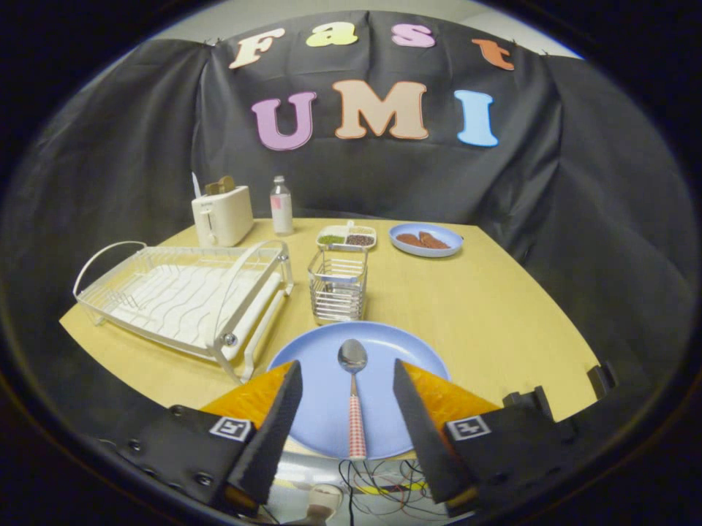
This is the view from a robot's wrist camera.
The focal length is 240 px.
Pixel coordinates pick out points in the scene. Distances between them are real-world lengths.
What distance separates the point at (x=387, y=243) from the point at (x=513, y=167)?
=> The point at (x=387, y=243) and the point at (x=513, y=167) are 70.9 cm apart.
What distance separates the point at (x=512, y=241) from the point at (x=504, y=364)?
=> The point at (x=512, y=241) and the point at (x=504, y=364) are 80.7 cm apart.
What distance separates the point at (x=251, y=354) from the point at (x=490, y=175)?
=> The point at (x=251, y=354) and the point at (x=490, y=175) are 101.0 cm apart.
